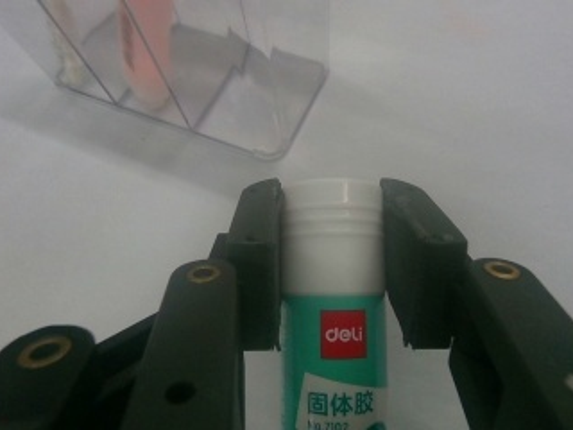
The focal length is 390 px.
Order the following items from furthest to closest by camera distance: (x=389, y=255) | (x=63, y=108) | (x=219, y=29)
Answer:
(x=63, y=108)
(x=219, y=29)
(x=389, y=255)

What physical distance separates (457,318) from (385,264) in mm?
19

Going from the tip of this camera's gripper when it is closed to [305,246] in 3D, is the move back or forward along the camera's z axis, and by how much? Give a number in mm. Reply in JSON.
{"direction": "back", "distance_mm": 31}

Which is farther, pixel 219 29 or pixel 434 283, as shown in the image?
pixel 219 29

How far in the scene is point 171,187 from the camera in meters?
0.165

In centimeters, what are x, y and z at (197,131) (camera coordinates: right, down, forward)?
(-3.9, -3.7, 17.4)

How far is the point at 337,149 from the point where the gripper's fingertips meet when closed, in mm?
64

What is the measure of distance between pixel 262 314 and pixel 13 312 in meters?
0.123

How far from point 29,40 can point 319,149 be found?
13.0 centimetres

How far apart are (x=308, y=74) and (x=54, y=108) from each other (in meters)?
0.123

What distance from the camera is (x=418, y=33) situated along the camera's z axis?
0.623 feet

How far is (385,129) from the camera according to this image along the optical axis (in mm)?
168

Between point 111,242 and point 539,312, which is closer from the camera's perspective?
point 539,312

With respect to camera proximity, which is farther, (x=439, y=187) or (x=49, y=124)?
(x=49, y=124)

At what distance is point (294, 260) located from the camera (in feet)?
0.269

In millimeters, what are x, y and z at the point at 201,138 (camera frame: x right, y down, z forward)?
(-37, -34, 174)

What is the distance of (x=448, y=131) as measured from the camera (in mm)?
165

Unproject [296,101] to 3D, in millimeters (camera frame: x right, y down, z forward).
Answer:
(4, -47, 162)

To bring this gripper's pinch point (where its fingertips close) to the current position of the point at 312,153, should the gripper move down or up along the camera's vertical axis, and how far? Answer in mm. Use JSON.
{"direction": "up", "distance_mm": 33}

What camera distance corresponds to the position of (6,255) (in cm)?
15.8

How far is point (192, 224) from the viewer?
0.156 meters

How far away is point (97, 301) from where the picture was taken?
147mm

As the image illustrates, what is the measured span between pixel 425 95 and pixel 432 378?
4.69 inches

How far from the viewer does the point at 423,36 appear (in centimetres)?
18.9

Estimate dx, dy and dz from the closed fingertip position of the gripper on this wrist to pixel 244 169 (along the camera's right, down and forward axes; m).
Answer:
(-0.031, -0.026, 0.053)

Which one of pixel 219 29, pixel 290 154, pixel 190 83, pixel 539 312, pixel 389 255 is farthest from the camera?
pixel 290 154

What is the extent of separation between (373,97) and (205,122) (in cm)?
7.6
